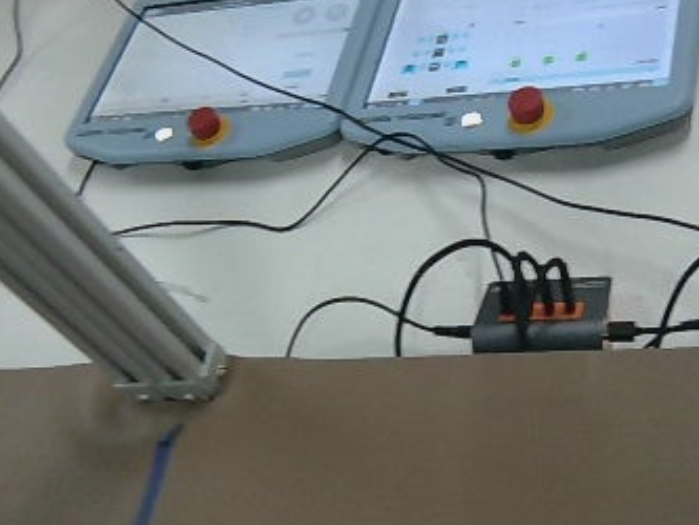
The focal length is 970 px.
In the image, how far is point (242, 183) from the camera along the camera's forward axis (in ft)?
2.951

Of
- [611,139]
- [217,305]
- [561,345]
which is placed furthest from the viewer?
[217,305]

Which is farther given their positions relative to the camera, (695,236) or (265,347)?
(265,347)

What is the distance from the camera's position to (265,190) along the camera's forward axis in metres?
0.884

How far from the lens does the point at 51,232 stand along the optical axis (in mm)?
496

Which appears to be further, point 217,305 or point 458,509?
point 217,305

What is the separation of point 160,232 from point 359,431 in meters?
0.399

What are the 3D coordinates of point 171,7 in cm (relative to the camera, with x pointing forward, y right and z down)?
(105.2, -18.2, -26.3)

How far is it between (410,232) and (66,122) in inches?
17.60

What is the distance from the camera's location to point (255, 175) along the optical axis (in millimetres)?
900

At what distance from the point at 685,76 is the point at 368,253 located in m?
0.284

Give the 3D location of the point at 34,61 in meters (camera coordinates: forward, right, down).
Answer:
(1.147, -0.348, -0.223)

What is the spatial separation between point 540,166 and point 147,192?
38.0cm

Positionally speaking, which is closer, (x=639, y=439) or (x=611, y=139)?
(x=639, y=439)

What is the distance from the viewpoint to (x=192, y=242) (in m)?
0.881

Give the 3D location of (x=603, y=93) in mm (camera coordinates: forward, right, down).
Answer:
(753, 199, -133)

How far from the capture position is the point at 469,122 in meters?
0.791

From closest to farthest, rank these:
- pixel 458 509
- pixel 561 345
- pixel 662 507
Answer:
pixel 662 507
pixel 458 509
pixel 561 345

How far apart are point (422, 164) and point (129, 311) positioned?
0.348 meters

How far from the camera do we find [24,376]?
70.0 cm

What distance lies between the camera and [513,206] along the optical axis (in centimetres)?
76.1

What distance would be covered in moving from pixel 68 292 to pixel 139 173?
0.441 metres

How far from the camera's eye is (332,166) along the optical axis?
2.842 ft
